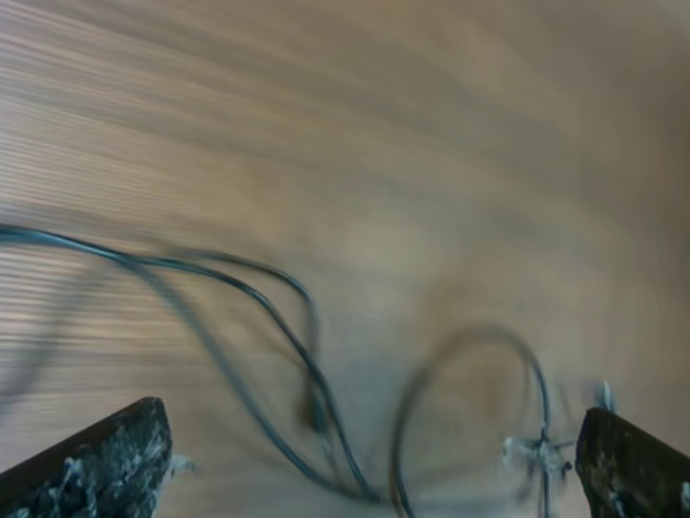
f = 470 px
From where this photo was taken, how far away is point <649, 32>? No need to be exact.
462 millimetres
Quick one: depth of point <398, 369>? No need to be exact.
301 millimetres
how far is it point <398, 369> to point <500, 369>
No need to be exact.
99 millimetres
